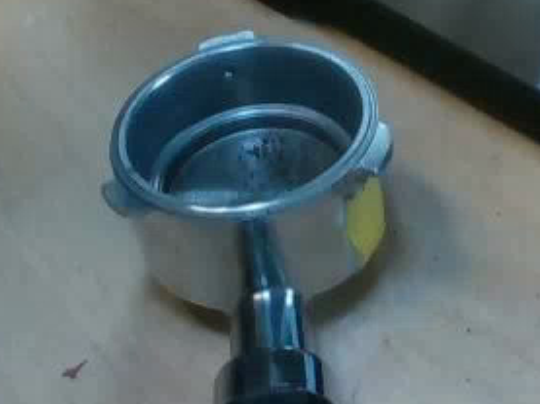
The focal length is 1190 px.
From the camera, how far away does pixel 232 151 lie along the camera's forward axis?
0.29m

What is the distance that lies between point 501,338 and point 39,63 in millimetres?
156

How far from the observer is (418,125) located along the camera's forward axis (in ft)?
1.03

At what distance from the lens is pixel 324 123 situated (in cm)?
28.2

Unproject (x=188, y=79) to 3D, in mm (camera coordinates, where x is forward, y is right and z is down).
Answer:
(281, -19, -28)

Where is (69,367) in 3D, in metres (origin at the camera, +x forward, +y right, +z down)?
(0.271, -0.046, 0.038)

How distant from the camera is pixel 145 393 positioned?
26.5 cm

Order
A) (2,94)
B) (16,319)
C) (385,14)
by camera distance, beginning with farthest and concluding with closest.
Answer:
(2,94) > (385,14) > (16,319)

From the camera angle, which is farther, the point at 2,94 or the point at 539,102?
the point at 2,94

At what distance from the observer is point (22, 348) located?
27.6 centimetres

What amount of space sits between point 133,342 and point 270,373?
50mm

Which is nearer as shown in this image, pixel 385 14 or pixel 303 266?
pixel 303 266

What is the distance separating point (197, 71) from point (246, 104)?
0.01 m

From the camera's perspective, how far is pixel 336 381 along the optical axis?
262mm

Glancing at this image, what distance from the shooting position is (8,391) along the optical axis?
268 mm

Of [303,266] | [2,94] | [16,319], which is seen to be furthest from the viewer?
[2,94]

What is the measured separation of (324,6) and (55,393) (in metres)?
0.14

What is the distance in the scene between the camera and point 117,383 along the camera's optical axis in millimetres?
267

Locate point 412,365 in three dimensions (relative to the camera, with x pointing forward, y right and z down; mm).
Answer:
(263, 32, 36)

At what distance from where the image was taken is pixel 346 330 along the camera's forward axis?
0.27m

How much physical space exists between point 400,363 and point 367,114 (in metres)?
0.06

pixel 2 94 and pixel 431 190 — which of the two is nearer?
pixel 431 190
